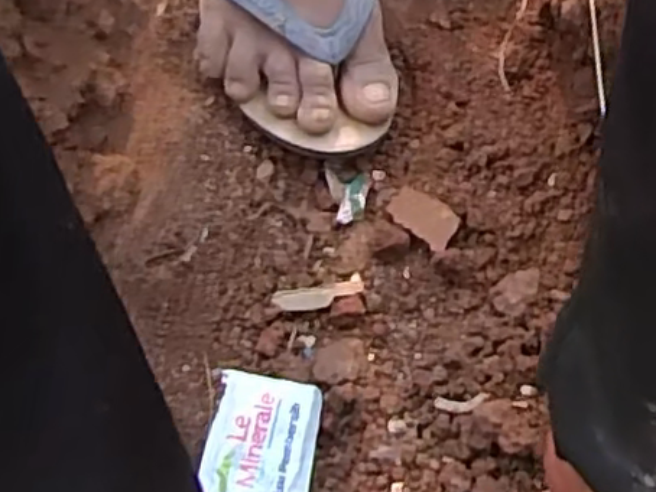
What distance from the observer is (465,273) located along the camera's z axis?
513mm

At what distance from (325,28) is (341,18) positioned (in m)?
0.011

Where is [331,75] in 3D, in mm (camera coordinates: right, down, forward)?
(3, -100, 530)

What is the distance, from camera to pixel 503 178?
1.708ft

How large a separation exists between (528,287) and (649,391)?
31.0 centimetres

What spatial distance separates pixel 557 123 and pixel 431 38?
11.1cm

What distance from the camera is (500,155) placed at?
52.8 cm

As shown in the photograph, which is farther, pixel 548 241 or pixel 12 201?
pixel 548 241

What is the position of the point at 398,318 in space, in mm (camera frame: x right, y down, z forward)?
(41, 42, 519)

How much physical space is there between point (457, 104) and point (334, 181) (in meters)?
0.090

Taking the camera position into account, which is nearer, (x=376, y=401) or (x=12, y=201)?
(x=12, y=201)

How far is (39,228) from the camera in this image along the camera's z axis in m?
0.149

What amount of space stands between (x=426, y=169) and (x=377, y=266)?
0.068 meters

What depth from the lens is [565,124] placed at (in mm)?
509

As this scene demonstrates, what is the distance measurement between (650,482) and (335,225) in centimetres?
36.0

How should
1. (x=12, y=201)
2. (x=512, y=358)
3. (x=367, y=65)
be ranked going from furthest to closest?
(x=367, y=65) > (x=512, y=358) > (x=12, y=201)

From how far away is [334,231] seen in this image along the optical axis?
540mm

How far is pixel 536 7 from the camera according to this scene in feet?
1.795

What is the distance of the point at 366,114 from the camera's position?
53.6 cm

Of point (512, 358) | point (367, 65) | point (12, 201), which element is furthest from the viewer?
point (367, 65)

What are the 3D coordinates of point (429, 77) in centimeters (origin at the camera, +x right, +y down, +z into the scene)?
(6.5, -10.7, 56.5)

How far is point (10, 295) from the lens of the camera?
147 mm

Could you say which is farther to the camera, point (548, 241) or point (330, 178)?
point (330, 178)
